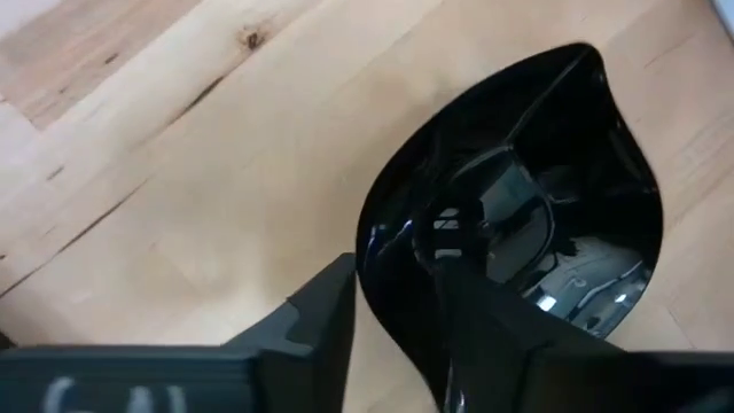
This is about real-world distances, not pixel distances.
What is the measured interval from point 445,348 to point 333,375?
47mm

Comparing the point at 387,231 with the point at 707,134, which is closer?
the point at 387,231

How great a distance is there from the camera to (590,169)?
10.3 cm

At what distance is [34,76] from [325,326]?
10.6 cm

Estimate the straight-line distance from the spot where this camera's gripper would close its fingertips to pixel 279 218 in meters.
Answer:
0.04

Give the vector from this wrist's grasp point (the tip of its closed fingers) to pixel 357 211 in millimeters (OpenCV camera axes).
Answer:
(-14, -18, 8)

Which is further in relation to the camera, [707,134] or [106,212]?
[707,134]

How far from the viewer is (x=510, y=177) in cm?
10.1

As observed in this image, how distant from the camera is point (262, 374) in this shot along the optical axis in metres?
0.03

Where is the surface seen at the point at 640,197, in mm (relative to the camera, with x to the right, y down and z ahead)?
(78, -3, 105)

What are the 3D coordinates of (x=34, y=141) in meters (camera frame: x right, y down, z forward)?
(-0.093, -0.019, 0.102)

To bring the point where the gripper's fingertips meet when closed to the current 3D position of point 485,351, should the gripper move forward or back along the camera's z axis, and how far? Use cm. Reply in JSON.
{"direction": "back", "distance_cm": 3.5}

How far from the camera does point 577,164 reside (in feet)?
0.34

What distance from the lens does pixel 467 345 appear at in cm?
8.4

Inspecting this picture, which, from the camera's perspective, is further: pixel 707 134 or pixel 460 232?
pixel 707 134

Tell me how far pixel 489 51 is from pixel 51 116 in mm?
129

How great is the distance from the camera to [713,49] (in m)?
0.13

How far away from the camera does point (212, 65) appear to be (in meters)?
0.10

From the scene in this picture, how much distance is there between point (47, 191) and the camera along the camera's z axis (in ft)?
0.34

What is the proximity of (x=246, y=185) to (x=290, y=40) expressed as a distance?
44mm

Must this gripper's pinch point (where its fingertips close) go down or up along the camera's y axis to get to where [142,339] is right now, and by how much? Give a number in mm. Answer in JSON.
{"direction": "down", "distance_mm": 21}

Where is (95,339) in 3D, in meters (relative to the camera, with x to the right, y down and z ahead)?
(-0.083, 0.039, 0.111)

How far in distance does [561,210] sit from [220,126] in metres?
0.10

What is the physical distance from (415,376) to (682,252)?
0.11 m

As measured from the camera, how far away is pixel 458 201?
10.1 centimetres
